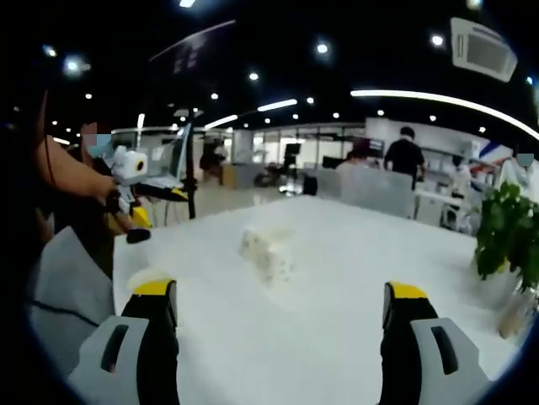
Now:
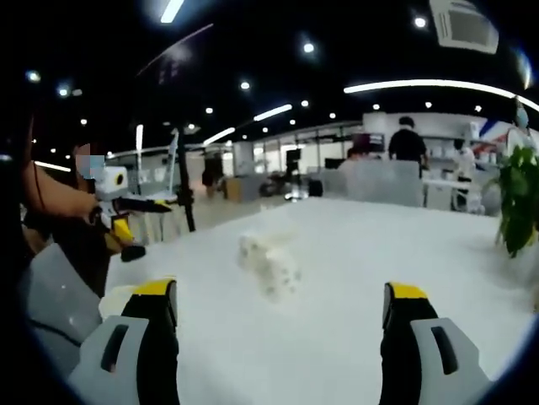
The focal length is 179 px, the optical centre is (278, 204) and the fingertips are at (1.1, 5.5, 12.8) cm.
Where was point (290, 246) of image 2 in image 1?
[288, 242]
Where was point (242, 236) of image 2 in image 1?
[246, 230]
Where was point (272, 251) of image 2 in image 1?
[272, 245]
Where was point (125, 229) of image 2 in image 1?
[144, 217]
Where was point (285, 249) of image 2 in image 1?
[284, 244]
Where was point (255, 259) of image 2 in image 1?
[256, 252]
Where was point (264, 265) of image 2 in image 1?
[266, 258]
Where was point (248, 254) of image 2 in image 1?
[250, 246]
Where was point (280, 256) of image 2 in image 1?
[279, 251]
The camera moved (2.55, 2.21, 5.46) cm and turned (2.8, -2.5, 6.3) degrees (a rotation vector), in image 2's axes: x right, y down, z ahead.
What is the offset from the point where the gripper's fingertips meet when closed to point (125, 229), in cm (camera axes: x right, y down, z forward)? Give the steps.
Same point in image 1: (144, 217)
Lens distortion: too large to triangulate
Depth by eye ≈ 20.6 cm
Right of the camera ≈ -24.5 cm
Down from the camera ≈ 4.0 cm
Offset = (right, down, depth) - fingertips = (-24.5, 4.0, 20.6) - (1.1, 5.5, 12.8) = (-25.6, -1.5, 7.8) cm
Between the fingers? no
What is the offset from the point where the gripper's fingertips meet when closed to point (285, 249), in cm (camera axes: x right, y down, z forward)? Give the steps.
Same point in image 1: (284, 244)
Lens distortion: too large to triangulate
Depth by eye ≈ 30.1 cm
Right of the camera ≈ 1.1 cm
Down from the camera ≈ 7.7 cm
Offset = (right, down, depth) - fingertips = (1.1, 7.7, 30.1) - (1.1, 5.5, 12.8) = (0.0, 2.2, 17.3) cm
Between the fingers? no
